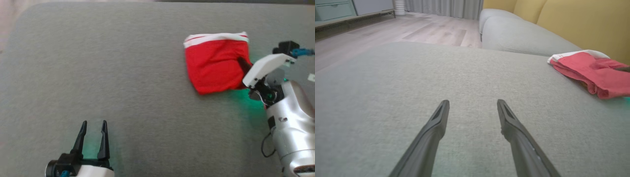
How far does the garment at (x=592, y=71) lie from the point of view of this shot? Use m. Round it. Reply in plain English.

By my estimate, the garment at (x=592, y=71) is 0.23 meters from the camera.

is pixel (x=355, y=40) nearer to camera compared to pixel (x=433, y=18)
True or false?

True.

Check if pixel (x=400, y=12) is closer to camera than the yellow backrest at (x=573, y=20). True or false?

False.

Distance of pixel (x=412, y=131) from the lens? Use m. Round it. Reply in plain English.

From the viewpoint of this photo, pixel (x=412, y=131) is 0.14 meters away.

